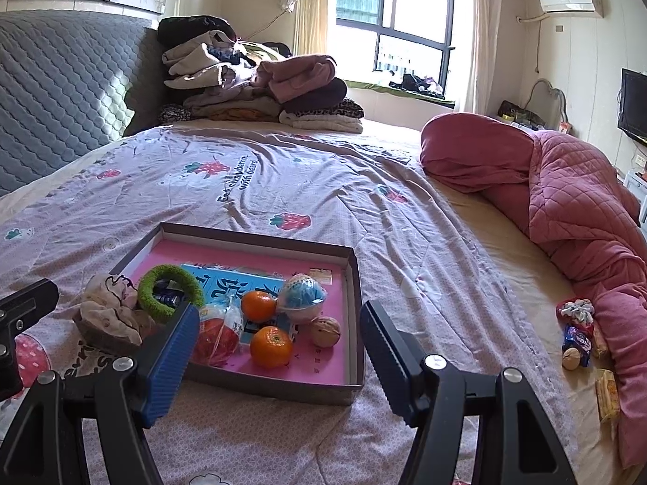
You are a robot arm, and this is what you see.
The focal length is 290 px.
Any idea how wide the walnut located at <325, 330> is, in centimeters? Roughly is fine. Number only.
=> 3
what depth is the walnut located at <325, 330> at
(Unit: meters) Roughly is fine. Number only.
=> 0.27
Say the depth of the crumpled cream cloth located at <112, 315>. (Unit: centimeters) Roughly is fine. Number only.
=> 23
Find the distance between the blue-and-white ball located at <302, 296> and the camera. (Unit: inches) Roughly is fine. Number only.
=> 11
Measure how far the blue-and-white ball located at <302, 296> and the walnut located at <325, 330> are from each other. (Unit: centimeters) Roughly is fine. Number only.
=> 4
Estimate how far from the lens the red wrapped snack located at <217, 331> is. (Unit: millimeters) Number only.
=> 234
